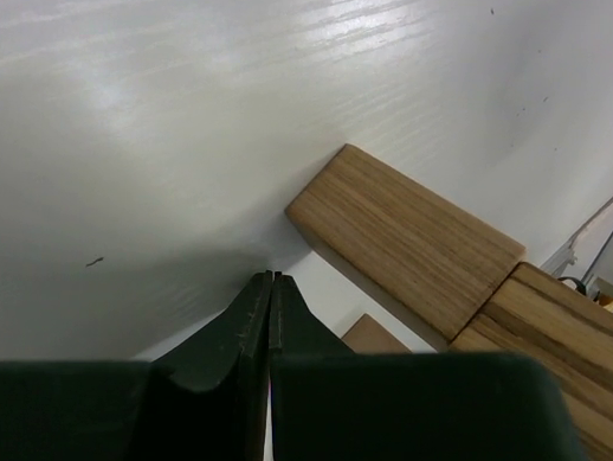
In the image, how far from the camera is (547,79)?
22.6 cm

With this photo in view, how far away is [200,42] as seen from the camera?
90mm

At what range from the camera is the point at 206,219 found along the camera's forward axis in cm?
11.8

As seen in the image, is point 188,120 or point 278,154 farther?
point 278,154

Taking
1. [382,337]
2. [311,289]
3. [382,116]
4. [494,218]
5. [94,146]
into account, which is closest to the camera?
[94,146]

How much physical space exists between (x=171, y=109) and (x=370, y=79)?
0.064 m

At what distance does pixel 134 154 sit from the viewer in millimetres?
93

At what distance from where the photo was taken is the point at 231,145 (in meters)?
0.110

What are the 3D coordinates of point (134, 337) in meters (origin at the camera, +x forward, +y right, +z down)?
(0.123, -0.046, 0.028)

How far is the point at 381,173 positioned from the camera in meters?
0.134

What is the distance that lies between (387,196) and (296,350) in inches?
2.36

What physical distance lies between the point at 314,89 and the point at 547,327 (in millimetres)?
79

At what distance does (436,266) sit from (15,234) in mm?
92

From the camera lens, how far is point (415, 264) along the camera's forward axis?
4.62 inches

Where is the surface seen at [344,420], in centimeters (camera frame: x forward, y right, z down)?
(3.2, 0.3, 1.3)

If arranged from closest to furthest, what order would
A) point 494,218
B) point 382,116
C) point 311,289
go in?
point 382,116, point 311,289, point 494,218

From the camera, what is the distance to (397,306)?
0.397 ft

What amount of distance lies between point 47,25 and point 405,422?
0.076 meters

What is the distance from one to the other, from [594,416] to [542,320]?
0.021m

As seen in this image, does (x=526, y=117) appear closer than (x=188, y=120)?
No

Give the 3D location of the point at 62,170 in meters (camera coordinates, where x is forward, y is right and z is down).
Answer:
(0.085, -0.046, -0.011)

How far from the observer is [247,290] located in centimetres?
12.1
